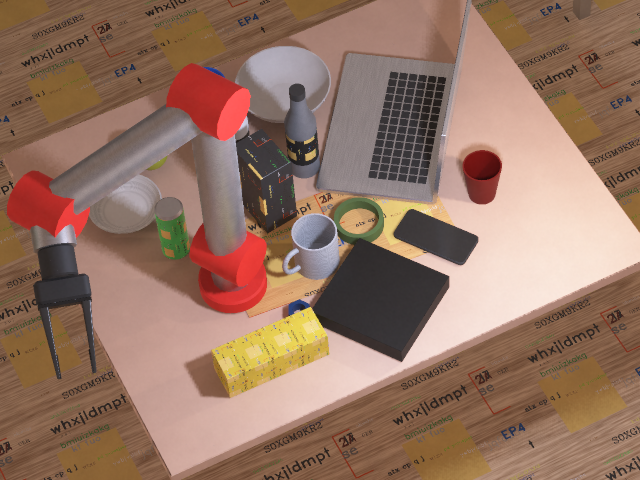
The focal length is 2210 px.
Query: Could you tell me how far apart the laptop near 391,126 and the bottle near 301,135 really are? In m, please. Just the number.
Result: 0.23
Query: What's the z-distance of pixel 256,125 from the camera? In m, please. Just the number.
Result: 4.31
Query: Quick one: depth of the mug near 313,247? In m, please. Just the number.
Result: 4.13
